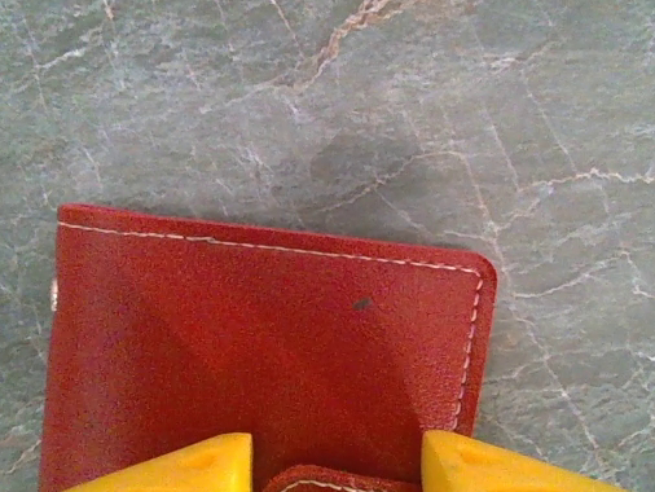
> How far is the spot at x=584, y=488 from me, looking through this camera, in cm? Number only.
6.6
> Tell me how far into the scene the spot at x=404, y=308 sits, measured from the camera. I need it in cm. Number only.
9.1
> What's the depth to the spot at x=29, y=289, in cm? Number only.
10.1
> From where this photo was taken, how far away is the spot at x=22, y=215, in cm? Number only.
10.0
> Compute the depth of the spot at x=654, y=183 in camera coordinates. I need it in cm. Number only.
9.4
